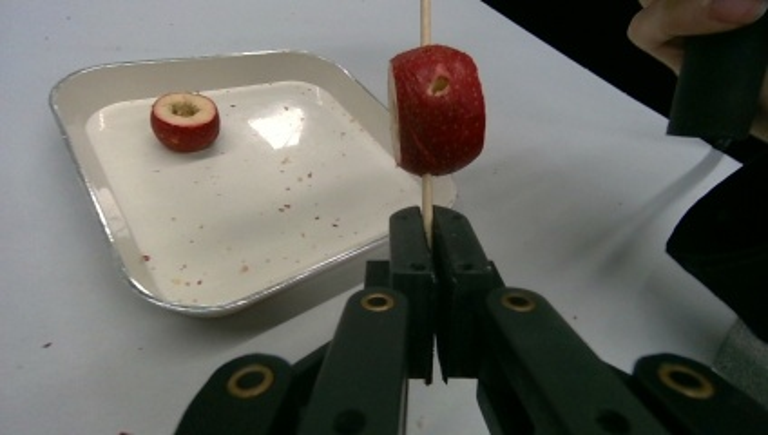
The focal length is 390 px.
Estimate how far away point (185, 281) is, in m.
0.144
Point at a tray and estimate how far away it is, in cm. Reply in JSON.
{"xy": [232, 218], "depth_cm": 16.8}
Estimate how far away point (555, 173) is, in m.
0.269
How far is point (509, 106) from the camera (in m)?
0.322
